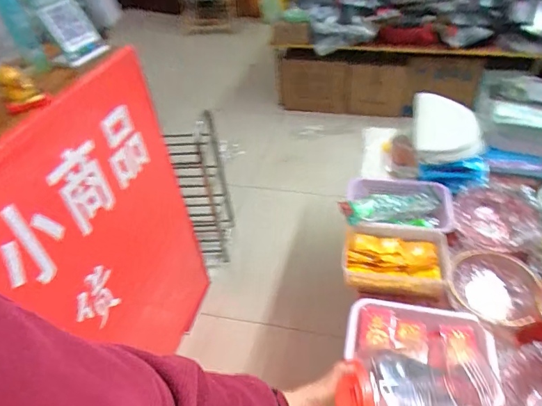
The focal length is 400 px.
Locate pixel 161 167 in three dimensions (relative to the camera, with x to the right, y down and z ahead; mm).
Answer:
(-390, -129, 1491)

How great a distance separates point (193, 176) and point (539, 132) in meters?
1.282

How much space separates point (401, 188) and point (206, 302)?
38.62 inches

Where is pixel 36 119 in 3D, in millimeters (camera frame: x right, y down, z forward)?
(-705, -251, 1282)

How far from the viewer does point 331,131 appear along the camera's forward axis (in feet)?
8.379

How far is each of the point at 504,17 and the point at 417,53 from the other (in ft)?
1.688

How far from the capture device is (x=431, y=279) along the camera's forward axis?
984 millimetres

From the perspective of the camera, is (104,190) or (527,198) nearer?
(104,190)

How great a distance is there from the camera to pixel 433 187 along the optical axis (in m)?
1.259

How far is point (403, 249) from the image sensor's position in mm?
1100

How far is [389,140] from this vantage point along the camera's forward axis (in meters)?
1.523

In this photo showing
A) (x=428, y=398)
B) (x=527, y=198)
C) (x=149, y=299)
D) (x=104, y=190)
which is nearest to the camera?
(x=428, y=398)

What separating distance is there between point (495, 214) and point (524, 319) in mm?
421

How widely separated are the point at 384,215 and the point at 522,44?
1907mm

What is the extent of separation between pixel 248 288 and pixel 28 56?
118.4 centimetres

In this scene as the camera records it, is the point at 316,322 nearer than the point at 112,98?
No

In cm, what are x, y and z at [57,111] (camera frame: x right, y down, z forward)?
(-62.7, -27.0, 124.8)

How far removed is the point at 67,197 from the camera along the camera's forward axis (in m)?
0.949

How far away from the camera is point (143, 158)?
1.233 metres

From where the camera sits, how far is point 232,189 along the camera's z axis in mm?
2264

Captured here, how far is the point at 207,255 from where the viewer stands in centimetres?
183.7

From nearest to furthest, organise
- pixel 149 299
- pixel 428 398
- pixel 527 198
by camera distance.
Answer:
pixel 428 398 < pixel 527 198 < pixel 149 299

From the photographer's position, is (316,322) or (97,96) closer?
(97,96)
